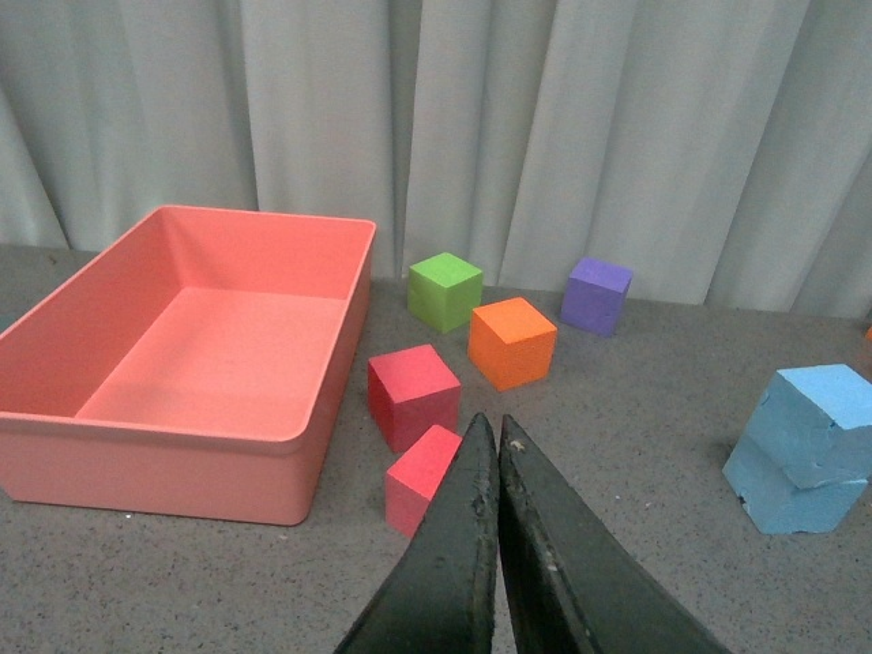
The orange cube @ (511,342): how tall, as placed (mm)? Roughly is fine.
61 mm
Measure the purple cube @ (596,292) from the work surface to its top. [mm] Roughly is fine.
63 mm
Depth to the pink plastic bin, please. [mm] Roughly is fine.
538 mm
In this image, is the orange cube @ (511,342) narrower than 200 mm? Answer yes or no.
yes
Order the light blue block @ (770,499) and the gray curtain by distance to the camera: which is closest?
the light blue block
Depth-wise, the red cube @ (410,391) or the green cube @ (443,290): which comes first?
the red cube
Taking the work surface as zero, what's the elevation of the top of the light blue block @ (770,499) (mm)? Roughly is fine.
51 mm
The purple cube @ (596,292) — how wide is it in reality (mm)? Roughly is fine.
62 mm
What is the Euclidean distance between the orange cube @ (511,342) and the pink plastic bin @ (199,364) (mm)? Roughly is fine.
307 mm
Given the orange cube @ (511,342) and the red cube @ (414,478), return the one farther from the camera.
the orange cube
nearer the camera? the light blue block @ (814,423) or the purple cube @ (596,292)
the light blue block
